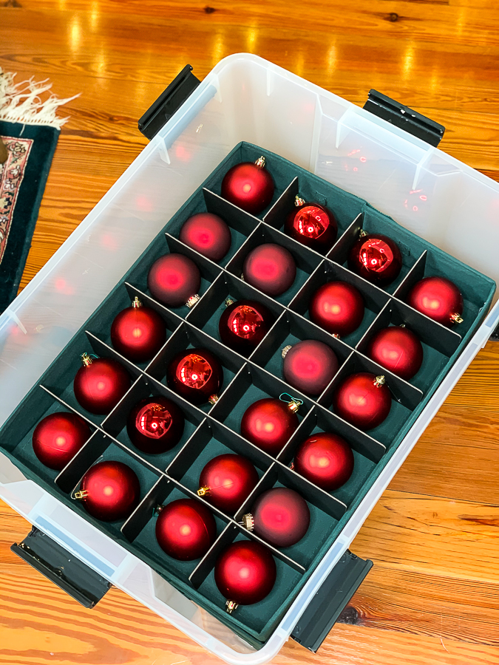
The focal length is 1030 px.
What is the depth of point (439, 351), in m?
1.215
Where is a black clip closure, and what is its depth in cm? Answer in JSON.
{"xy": [404, 117], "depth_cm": 118.9}
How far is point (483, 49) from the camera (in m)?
1.423
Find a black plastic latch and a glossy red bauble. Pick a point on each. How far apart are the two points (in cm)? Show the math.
Black plastic latch: at (330, 601), depth ≈ 110.1 cm
Glossy red bauble: at (185, 529), depth ≈ 110.6 cm
Offset across the image ≈ 17.3 cm
Depth offset = 110.6 - 110.1 = 0.5 cm
Straight-line distance = sqrt(offset across the image^2 + depth offset^2) = sqrt(17.3^2 + 0.5^2) = 17.3 cm
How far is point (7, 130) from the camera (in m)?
1.459
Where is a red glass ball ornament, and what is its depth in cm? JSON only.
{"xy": [245, 573], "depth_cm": 109.2}
